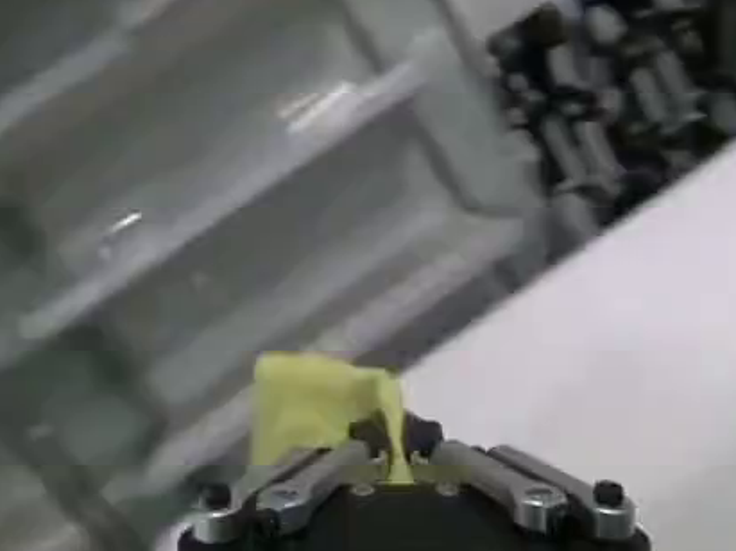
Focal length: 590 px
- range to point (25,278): 1.306 m.
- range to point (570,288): 0.644 m.
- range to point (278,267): 1.459 m.
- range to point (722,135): 1.447 m.
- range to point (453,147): 1.382 m.
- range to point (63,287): 1.384 m.
